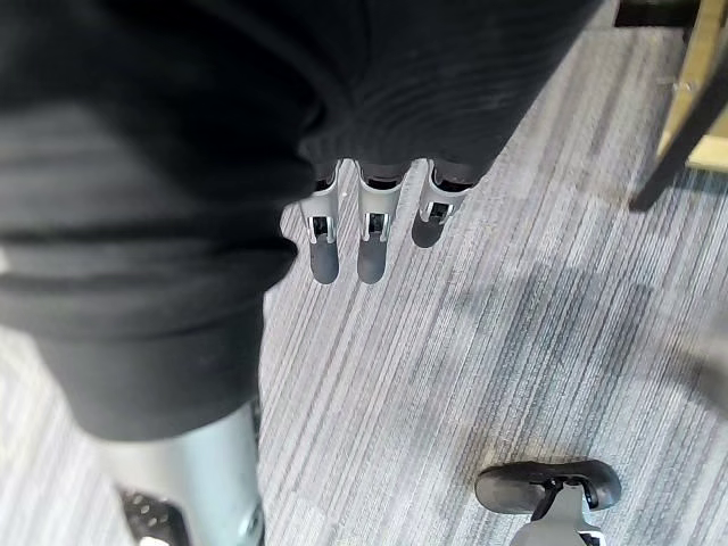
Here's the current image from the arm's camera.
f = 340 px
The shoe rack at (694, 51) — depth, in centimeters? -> About 43 centimeters from the camera.
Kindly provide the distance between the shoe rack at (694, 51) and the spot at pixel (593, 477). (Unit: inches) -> About 22 inches.
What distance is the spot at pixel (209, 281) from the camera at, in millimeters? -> The depth is 49 millimeters.
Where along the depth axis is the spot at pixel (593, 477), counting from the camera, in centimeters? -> Roughly 44 centimeters from the viewpoint.
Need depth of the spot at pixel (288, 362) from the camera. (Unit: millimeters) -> The spot at pixel (288, 362) sits about 657 millimeters away.
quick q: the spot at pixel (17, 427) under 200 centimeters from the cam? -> Yes
